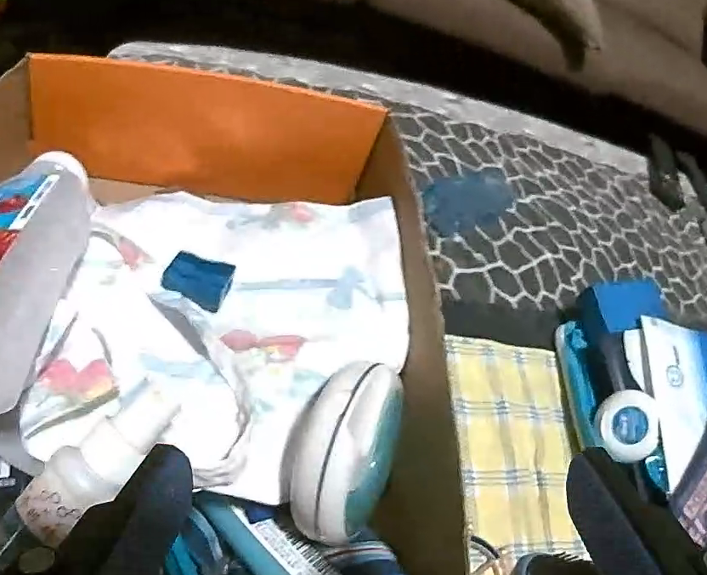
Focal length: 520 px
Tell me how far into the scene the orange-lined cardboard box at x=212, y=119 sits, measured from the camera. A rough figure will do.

12 inches

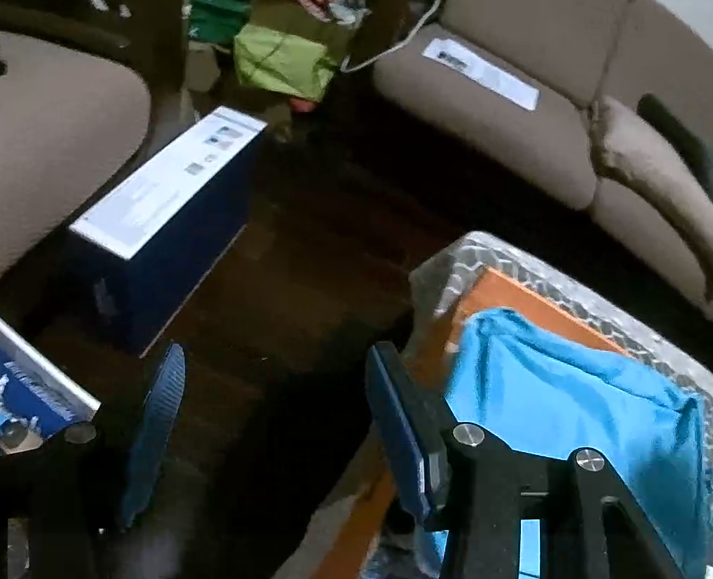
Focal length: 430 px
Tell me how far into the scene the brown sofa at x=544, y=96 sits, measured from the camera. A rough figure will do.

43 inches

